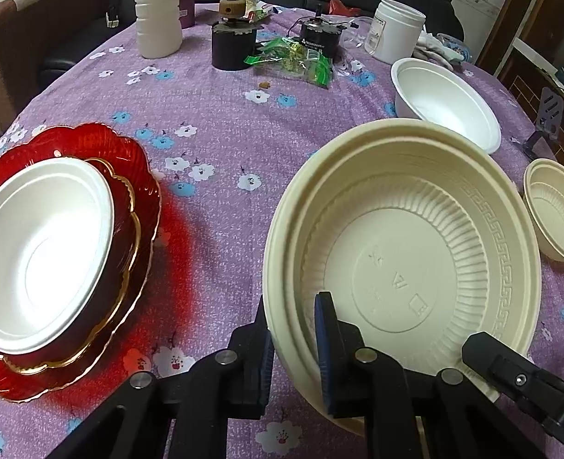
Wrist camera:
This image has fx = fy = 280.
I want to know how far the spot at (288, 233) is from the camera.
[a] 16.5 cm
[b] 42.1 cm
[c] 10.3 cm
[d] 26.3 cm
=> c
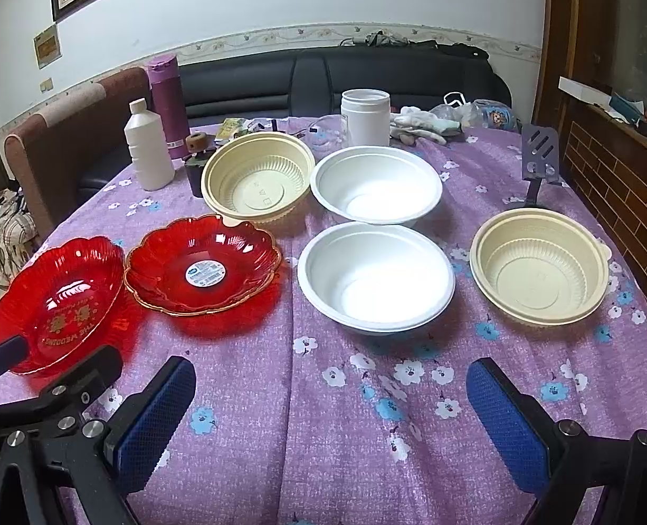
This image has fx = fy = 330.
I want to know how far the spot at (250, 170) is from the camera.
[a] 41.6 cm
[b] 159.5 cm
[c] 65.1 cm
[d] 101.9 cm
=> a
